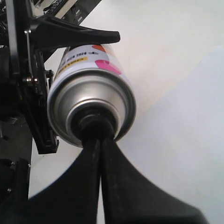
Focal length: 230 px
- Out of the dome located at (88, 100) and pixel (97, 40), which is closer in? Tell me briefly.
- I'd say the dome located at (88, 100).
- Okay, pixel (210, 153) versus the black nozzle located at (94, 122): which one's closer to the camera? Tell me briefly.
- I'd say the black nozzle located at (94, 122).
- what's the real distance the black nozzle located at (94, 122) to pixel (97, 40)
Answer in cm. Tell me briefly.
- They're about 9.5cm apart.
